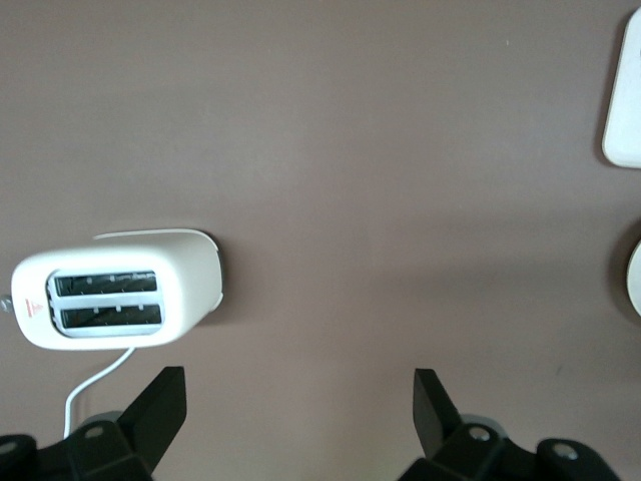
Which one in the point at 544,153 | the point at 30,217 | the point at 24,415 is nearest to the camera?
the point at 544,153

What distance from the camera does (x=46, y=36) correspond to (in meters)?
0.573

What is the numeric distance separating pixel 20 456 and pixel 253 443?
2.043 ft

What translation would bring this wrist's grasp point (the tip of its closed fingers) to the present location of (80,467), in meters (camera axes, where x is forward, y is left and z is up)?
(-0.070, 0.049, 0.008)

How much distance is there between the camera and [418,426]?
144mm

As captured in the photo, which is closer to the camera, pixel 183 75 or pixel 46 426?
pixel 183 75

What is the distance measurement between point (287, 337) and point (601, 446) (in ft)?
1.775

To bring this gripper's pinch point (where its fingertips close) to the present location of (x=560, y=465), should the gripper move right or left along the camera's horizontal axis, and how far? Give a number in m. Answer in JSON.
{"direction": "right", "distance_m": 0.067}

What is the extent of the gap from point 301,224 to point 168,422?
1.544ft

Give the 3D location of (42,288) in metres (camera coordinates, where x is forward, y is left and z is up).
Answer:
(0.491, 0.359, -0.055)

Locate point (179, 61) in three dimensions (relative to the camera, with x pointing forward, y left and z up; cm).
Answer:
(57.1, 21.3, 27.2)

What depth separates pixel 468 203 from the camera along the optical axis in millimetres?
584

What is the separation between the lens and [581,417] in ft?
2.044

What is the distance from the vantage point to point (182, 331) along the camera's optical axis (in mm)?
494

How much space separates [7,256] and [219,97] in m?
0.432

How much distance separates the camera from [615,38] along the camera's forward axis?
0.544 meters

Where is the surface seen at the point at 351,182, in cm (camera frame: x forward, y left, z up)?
(58.7, -4.1, 9.3)

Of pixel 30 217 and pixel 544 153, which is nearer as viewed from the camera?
pixel 544 153

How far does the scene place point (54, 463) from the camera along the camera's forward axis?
0.103 m

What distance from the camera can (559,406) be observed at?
24.49 inches

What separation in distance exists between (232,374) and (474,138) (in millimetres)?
528

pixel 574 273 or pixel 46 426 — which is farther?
pixel 46 426

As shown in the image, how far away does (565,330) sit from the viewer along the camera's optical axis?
1.984ft

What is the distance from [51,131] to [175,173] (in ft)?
0.665

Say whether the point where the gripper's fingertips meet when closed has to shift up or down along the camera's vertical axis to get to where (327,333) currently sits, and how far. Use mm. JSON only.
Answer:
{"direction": "down", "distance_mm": 79}

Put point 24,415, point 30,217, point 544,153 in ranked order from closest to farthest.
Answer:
1. point 544,153
2. point 30,217
3. point 24,415

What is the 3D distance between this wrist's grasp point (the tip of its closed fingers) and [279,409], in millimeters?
525
